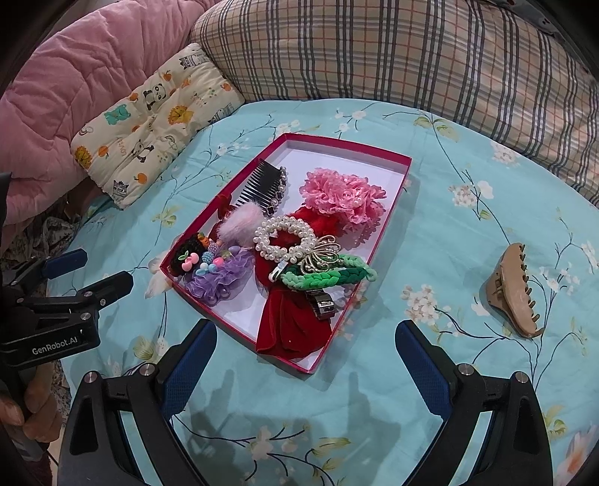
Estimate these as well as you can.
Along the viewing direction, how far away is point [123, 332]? 0.210 metres
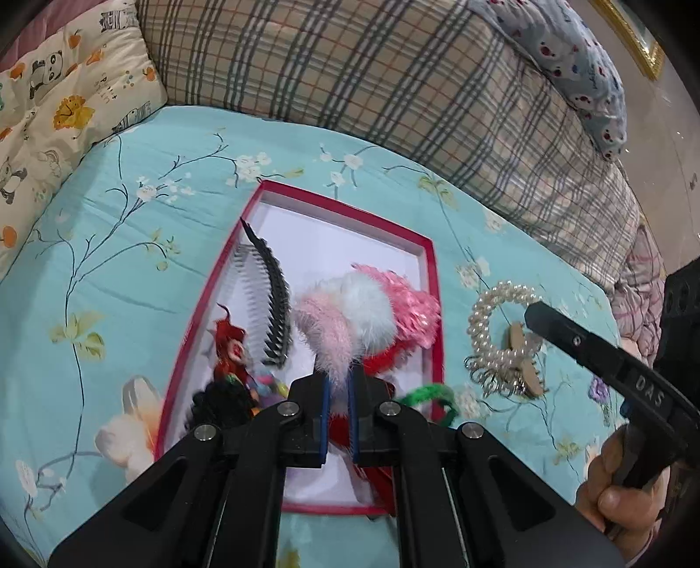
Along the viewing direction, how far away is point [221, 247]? 0.242 metres
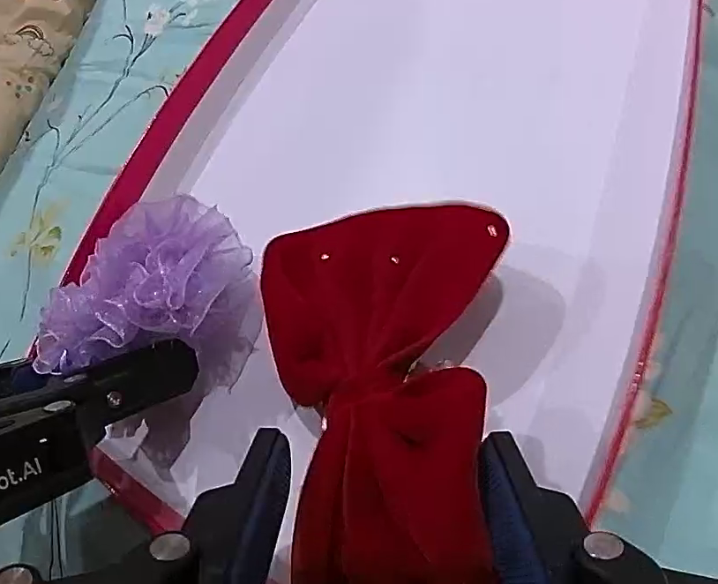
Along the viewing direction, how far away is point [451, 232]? 0.142 metres
